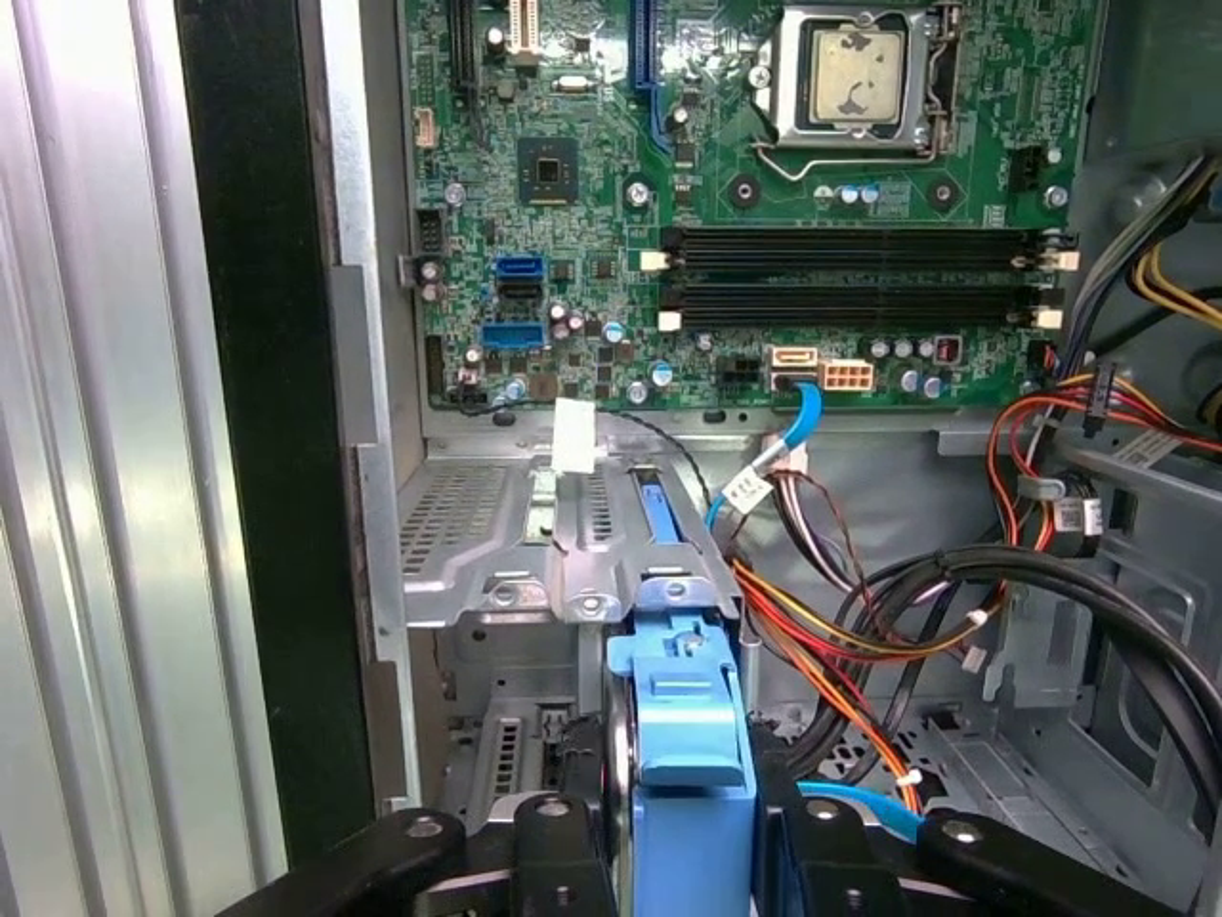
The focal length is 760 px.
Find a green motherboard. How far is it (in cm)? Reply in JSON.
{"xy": [680, 199], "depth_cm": 27.3}
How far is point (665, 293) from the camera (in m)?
0.275
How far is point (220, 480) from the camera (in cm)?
30.9
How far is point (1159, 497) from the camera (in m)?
0.243
